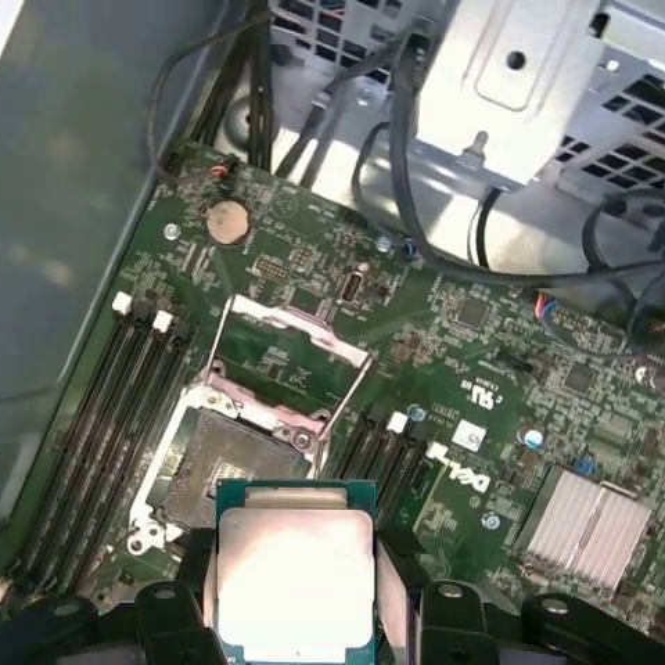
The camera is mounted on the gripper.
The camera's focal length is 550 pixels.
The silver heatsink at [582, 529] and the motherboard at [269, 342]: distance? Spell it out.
One hundred sixty-seven millimetres
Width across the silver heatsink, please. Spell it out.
Forty-seven millimetres
